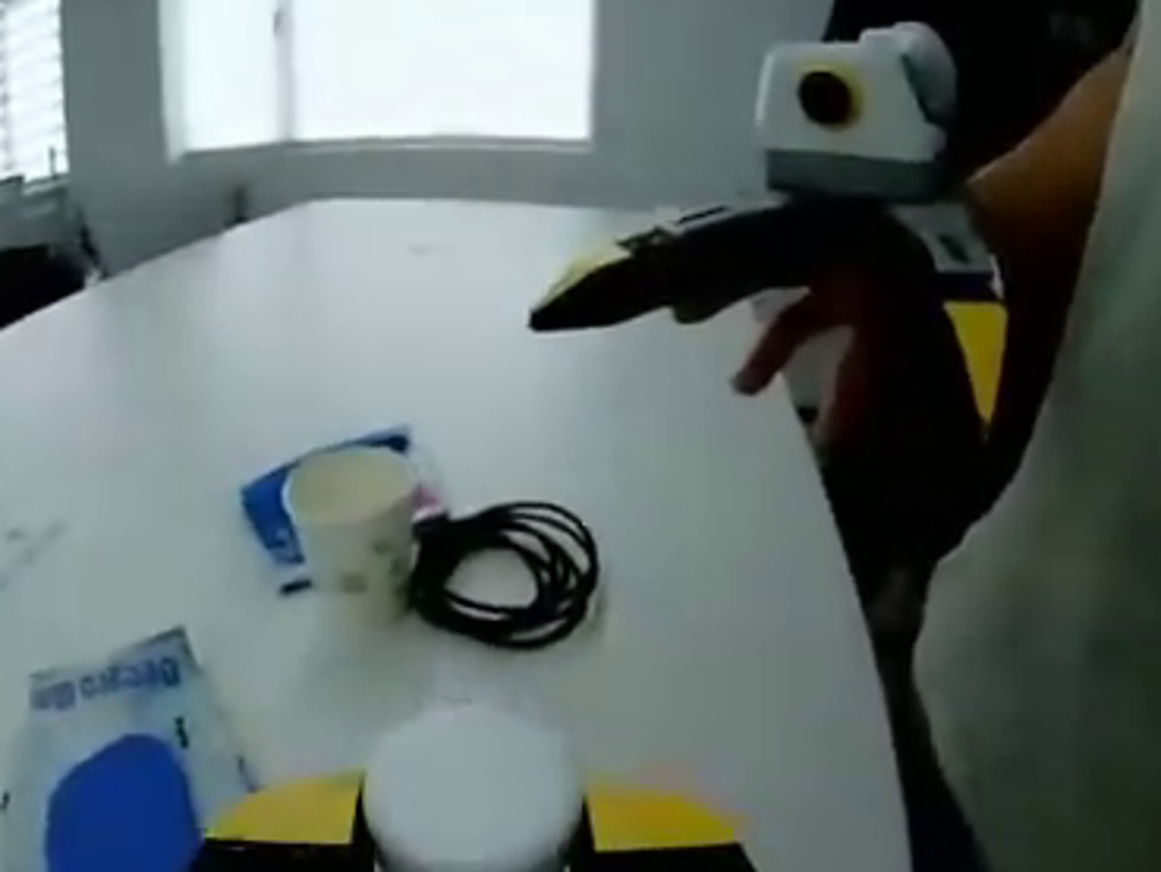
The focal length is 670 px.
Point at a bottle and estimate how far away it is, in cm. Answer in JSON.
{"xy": [473, 788], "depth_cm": 8.4}
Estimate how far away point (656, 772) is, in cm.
28.3
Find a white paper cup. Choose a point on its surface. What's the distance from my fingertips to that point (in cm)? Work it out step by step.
Where the fingertips would meet: at (499, 712), depth: about 12.4 cm
White paper cup: at (353, 495), depth: about 35.8 cm
Forward = object depth - fingertip depth = 35.8 - 12.4 = 23.4 cm
Right of the fingertips: about -8.4 cm
Down from the fingertips: about -2.8 cm
Straight-line distance = sqrt(forward^2 + right^2 + down^2) = sqrt(23.4^2 + (-8.4)^2 + (-2.8)^2) = 25.0 cm
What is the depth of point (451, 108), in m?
2.10
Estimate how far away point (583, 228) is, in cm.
128.7
